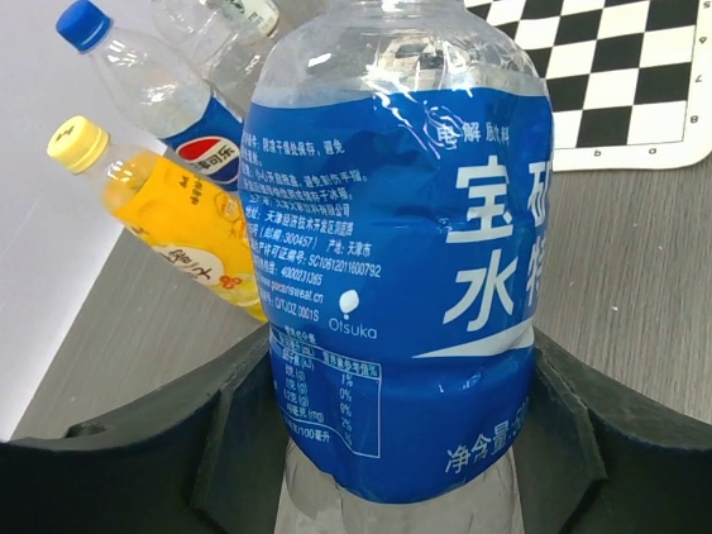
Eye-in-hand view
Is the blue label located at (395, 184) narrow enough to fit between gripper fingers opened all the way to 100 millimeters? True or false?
true

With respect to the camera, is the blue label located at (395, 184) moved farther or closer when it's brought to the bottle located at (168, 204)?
farther

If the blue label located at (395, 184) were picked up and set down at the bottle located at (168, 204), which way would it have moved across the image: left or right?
left

